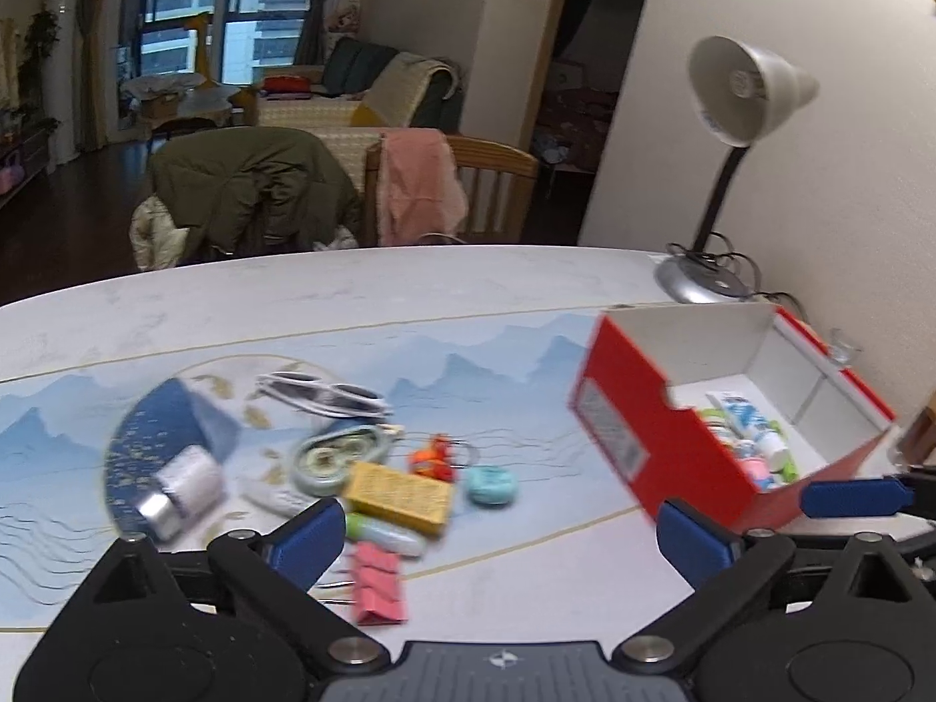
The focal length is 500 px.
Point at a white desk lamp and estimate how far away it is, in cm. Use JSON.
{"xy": [741, 99], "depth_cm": 50.4}
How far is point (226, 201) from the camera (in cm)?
108.3
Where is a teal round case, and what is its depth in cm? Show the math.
Location: (491, 486)
Edges: (490, 466), (490, 509)
Apparent size = 509 - 466 = 43 px
Actual size ~ 3.4 cm
Depth = focal length * actual size / apparent size = 500 * 3.4 / 43 = 39.5 cm
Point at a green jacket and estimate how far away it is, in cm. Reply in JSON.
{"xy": [254, 189], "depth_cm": 110.2}
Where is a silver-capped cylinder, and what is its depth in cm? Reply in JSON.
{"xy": [181, 496], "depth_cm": 29.1}
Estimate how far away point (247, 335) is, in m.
0.485
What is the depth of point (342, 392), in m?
0.419
